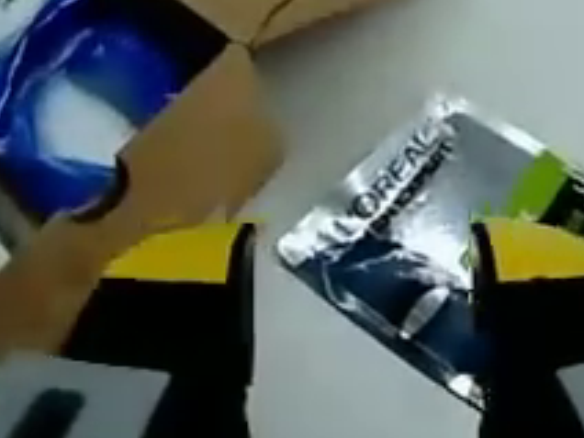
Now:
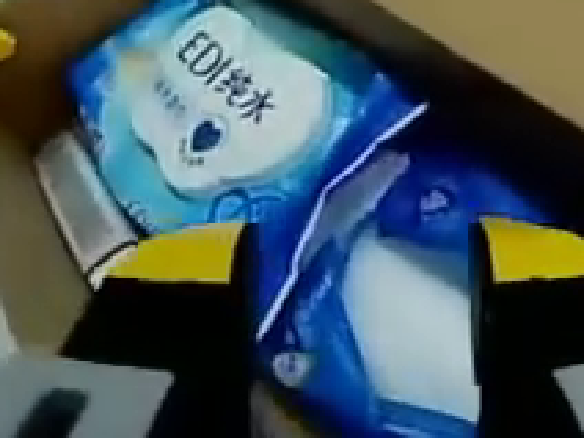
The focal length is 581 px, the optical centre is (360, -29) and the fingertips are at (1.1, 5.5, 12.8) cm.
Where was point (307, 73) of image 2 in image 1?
out of view
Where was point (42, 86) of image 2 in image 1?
out of view
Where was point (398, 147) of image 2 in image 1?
[84, 22]
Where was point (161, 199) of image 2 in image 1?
out of view
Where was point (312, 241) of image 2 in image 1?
[24, 73]
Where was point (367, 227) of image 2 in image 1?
[60, 69]
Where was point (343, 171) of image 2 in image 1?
[38, 25]
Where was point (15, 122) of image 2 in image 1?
out of view
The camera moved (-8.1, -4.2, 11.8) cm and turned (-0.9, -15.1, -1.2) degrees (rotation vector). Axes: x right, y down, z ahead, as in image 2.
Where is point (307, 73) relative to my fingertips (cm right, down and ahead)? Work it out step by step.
In image 1: out of view, so can't triangulate
Depth by eye: about 21.9 cm
Right of the camera = (x - centre x) * depth / focal length = (307 - 360) * 21.9 / 581 = -2.0 cm
Down from the camera = (y - centre y) * depth / focal length = (73 - (-29)) * 21.9 / 581 = 3.8 cm
From the fingertips = (right, down, depth) - fingertips = (-2.0, 3.8, 21.9) - (1.1, 5.5, 12.8) = (-3.1, -1.7, 9.1) cm
Between the fingers? no
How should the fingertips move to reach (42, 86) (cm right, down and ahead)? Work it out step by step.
In image 1: out of view, so can't triangulate
Depth by eye: about 26.2 cm
Right of the camera: about -16.3 cm
Down from the camera: about 5.9 cm
From the fingertips = (right, down, depth) - fingertips = (-16.3, 5.9, 26.2) - (1.1, 5.5, 12.8) = (-17.4, 0.4, 13.4) cm
Between the fingers? no
